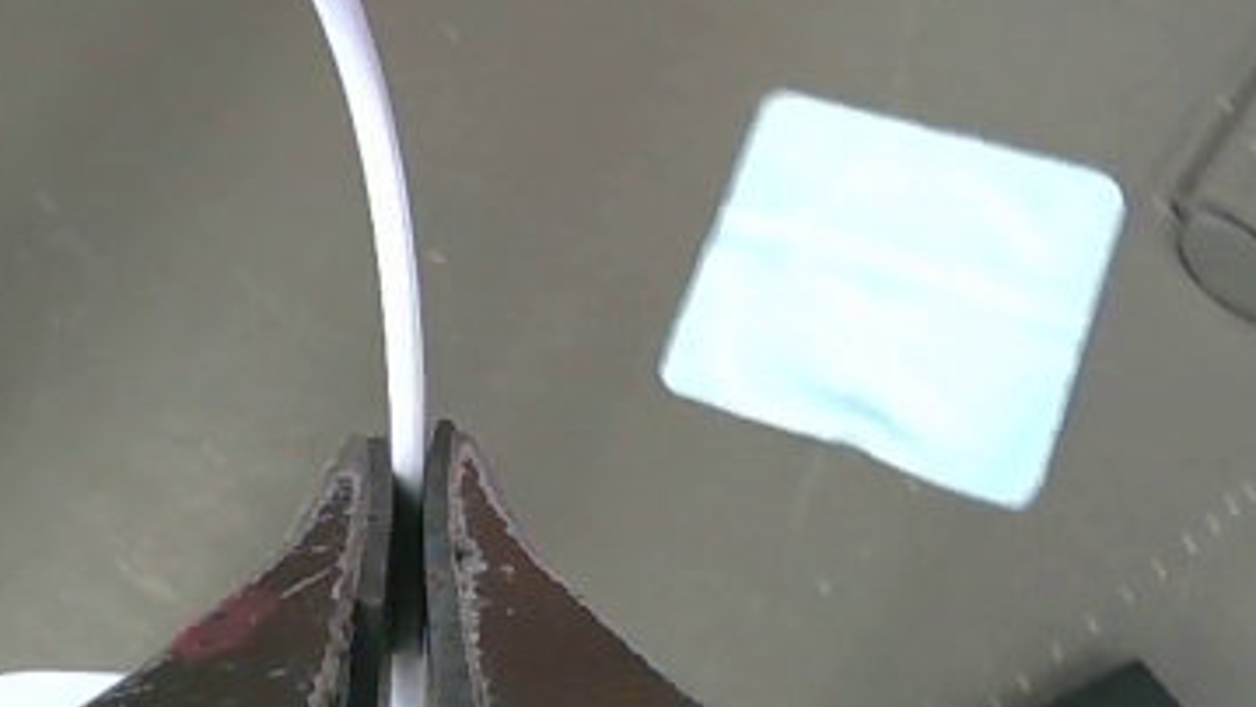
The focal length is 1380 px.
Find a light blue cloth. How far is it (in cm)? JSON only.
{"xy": [897, 281], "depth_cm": 51.8}
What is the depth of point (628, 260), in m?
0.544
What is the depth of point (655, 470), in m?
0.509
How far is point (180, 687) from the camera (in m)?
0.082
